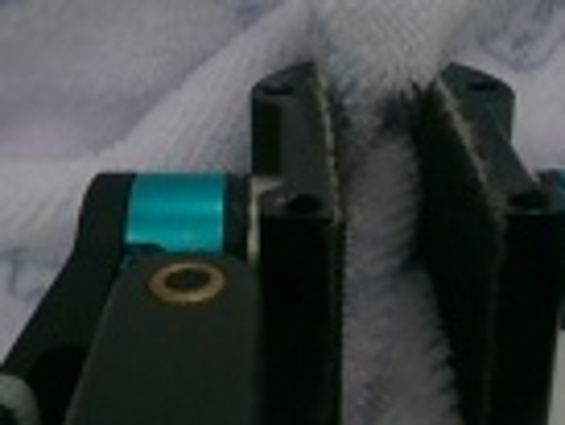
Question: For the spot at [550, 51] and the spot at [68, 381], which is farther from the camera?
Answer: spot at [550, 51]

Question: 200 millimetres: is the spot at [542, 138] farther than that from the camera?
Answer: Nope

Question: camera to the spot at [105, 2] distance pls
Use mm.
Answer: 119

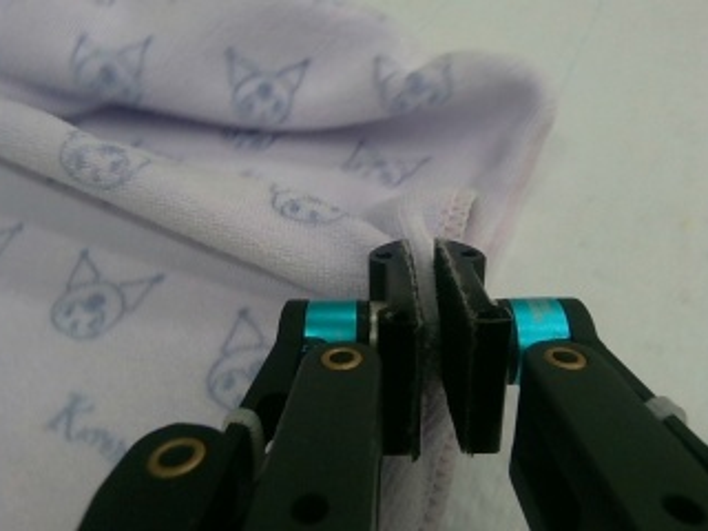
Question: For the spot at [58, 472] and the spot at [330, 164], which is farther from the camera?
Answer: spot at [330, 164]

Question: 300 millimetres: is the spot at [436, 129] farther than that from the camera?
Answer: Nope

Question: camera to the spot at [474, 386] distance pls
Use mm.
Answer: 76

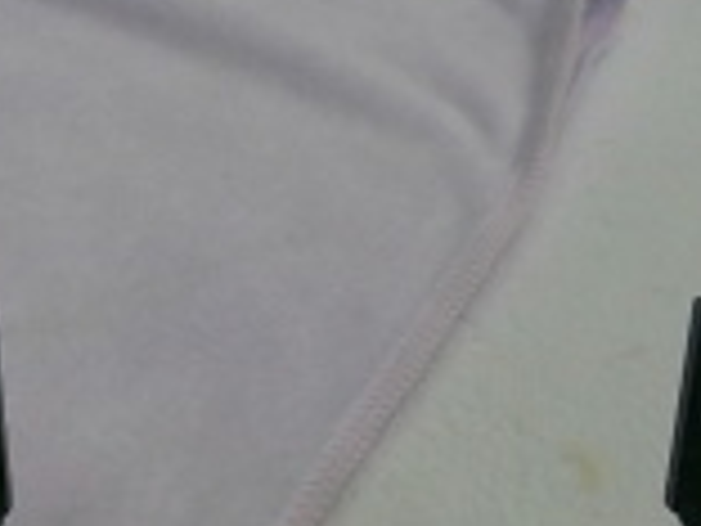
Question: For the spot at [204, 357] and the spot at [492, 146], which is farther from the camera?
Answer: spot at [492, 146]

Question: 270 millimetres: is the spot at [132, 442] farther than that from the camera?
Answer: Nope

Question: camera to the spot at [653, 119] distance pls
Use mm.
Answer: 273

